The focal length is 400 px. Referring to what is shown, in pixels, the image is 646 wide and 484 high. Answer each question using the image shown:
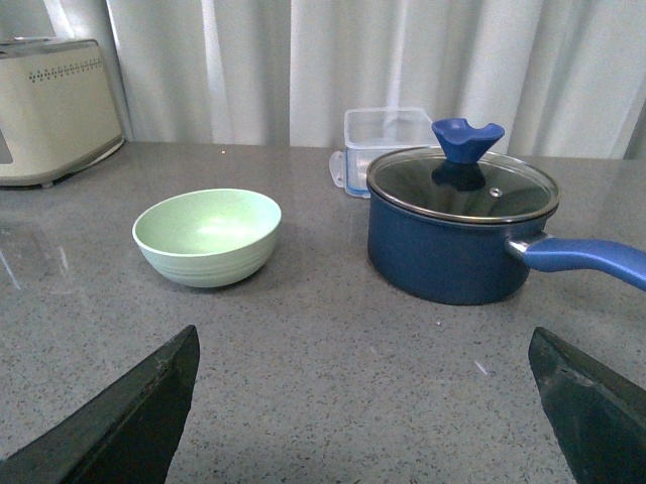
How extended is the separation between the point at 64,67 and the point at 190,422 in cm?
56.3

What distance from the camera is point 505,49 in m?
0.598

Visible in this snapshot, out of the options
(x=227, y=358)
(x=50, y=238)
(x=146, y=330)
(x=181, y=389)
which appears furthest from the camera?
(x=50, y=238)

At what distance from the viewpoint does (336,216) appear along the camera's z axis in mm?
488

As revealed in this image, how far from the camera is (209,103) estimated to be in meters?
0.711

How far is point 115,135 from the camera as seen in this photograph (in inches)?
27.82

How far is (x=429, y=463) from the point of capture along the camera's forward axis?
22.2 centimetres

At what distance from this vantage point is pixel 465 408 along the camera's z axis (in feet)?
0.829

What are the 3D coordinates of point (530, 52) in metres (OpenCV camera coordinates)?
(0.315, -0.296, 0.607)

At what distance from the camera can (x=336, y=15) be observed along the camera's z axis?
0.617 m

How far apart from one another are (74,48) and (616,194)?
808mm

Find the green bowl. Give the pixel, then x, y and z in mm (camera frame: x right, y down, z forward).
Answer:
(206,237), at (-121, -10, 416)

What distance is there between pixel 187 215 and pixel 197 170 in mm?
247

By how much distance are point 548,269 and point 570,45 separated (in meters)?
0.519

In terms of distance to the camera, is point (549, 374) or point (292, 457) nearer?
point (549, 374)

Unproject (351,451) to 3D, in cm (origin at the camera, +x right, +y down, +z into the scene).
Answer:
(1.6, 11.7, 22.8)

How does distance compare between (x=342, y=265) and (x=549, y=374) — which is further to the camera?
(x=342, y=265)

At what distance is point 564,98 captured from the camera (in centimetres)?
64.7
